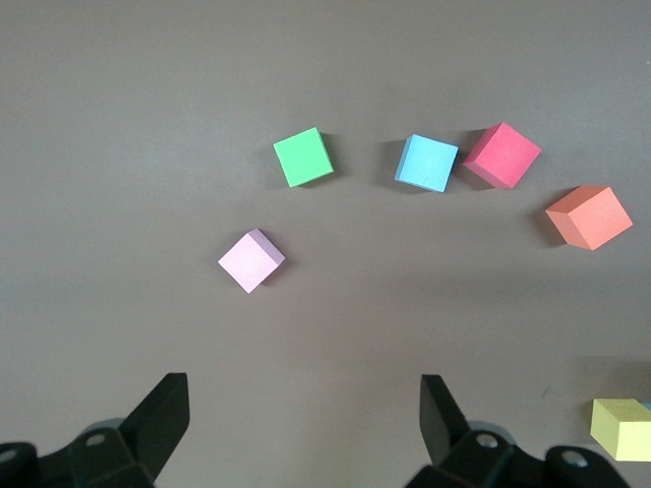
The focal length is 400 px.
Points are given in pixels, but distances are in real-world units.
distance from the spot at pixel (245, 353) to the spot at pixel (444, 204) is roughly three hundred eighty-one millimetres
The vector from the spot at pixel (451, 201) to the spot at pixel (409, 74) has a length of one hundred eighty-eight millimetres.
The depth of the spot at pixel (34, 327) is six hundred thirty-five millimetres.
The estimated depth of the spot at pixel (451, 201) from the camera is five hundred seventy-one millimetres.
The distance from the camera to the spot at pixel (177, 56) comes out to five hundred fifty-seven millimetres.
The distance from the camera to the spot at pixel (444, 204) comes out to five hundred seventy-three millimetres.
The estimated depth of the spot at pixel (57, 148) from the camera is five hundred eighty-seven millimetres.
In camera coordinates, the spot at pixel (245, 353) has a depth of six hundred twenty-five millimetres.
